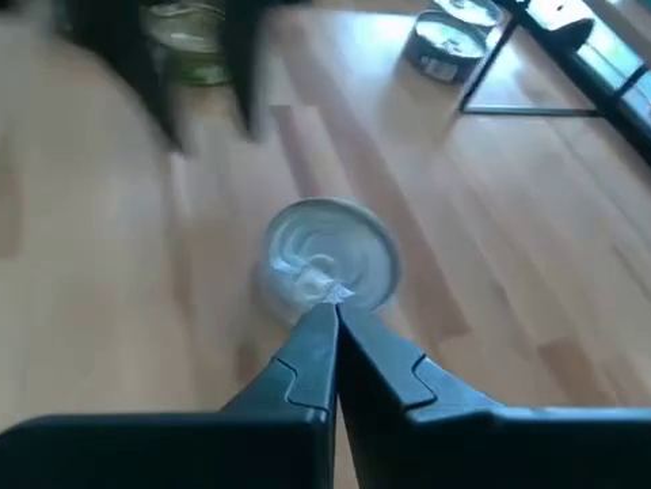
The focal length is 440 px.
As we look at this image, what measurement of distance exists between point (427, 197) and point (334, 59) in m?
0.19

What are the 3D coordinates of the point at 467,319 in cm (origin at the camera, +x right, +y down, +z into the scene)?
(9.7, 5.2, 30.7)

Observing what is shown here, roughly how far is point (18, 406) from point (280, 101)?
29.5 centimetres

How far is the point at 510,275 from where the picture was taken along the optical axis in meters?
0.34

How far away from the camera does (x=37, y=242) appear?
0.816 ft

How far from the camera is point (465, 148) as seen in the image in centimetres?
42.1

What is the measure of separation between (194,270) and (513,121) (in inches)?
14.70

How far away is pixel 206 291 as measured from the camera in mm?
263

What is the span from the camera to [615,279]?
37.3 cm

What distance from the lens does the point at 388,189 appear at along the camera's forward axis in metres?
0.36

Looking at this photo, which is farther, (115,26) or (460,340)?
(460,340)

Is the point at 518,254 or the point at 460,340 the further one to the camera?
the point at 518,254

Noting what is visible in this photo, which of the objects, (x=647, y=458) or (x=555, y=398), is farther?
(x=555, y=398)

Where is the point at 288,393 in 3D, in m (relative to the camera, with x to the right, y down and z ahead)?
(-0.005, 0.021, 0.062)

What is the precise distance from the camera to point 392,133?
1.321 feet

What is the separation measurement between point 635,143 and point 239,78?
482 mm

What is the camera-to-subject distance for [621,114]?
51.6 centimetres

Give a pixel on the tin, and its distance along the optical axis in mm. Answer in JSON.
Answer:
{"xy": [324, 258], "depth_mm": 265}
